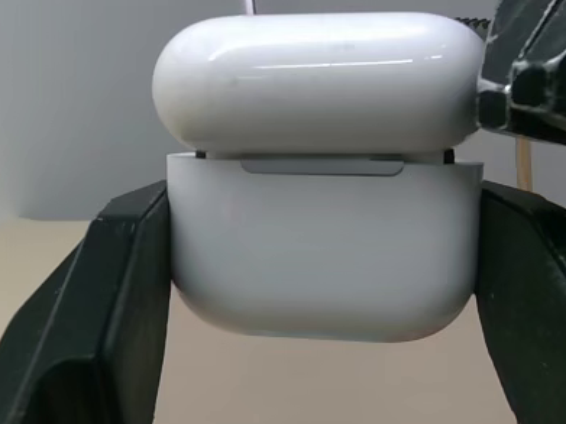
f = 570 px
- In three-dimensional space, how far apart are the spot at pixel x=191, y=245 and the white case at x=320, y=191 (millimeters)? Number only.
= 22
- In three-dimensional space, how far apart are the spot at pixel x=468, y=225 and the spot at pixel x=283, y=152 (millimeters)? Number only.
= 30
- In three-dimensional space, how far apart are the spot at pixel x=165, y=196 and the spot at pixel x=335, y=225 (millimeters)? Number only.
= 28
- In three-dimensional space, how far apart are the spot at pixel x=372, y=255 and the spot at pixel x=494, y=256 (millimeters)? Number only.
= 18
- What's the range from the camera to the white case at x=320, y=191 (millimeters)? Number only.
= 85
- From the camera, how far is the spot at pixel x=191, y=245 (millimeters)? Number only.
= 90
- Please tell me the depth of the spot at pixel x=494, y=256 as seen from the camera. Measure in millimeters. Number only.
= 87
